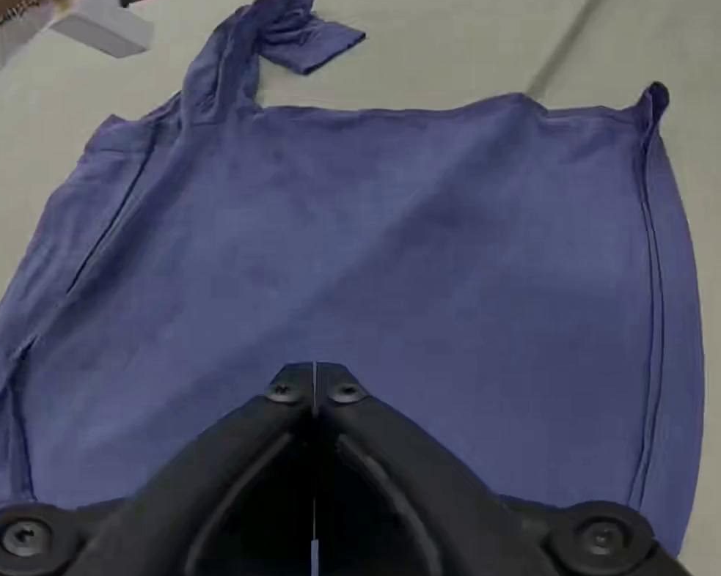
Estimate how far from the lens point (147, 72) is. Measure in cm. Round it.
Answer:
I'd estimate 48 cm.
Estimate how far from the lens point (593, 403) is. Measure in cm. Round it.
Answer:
I'd estimate 20 cm.
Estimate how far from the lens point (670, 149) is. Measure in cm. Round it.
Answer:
I'd estimate 25 cm.
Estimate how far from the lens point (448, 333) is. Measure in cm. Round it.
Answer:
I'd estimate 23 cm.
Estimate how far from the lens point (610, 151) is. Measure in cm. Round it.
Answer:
I'd estimate 26 cm.
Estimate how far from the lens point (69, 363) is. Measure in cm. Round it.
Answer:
I'd estimate 27 cm.
